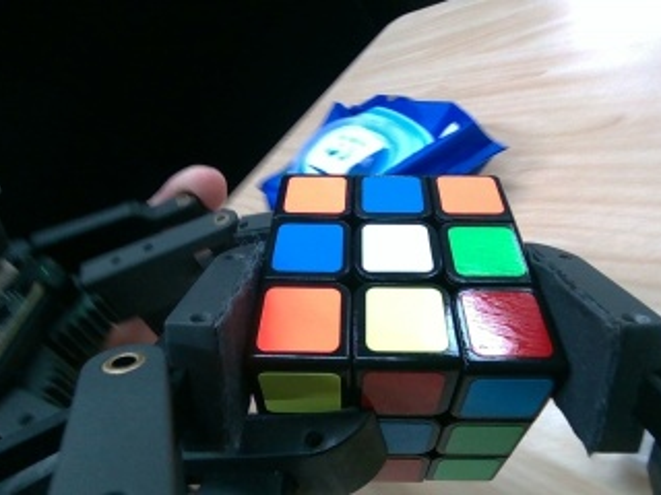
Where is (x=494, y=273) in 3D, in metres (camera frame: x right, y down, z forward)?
(0.031, 0.005, 0.084)

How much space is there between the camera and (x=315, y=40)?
1.20 meters

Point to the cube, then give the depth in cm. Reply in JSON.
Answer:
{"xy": [399, 300], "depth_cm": 7.9}

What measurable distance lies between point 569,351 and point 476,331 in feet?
0.05

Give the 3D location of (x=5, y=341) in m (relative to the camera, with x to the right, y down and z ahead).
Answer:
(-0.079, 0.023, 0.113)

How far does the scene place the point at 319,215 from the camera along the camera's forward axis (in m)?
0.10

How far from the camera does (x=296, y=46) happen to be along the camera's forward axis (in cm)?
118.1

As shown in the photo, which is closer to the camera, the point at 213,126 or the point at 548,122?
the point at 548,122

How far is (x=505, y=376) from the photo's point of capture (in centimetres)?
7.3

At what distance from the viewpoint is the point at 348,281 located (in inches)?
3.31

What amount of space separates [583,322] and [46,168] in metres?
1.09

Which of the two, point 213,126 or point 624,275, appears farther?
point 213,126

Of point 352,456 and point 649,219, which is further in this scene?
point 649,219

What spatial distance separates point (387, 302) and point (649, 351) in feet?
0.13

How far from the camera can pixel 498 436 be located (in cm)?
8.7

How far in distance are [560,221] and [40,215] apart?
1028 millimetres

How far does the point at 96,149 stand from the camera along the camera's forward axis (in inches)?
38.84

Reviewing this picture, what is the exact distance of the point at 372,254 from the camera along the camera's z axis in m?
0.09
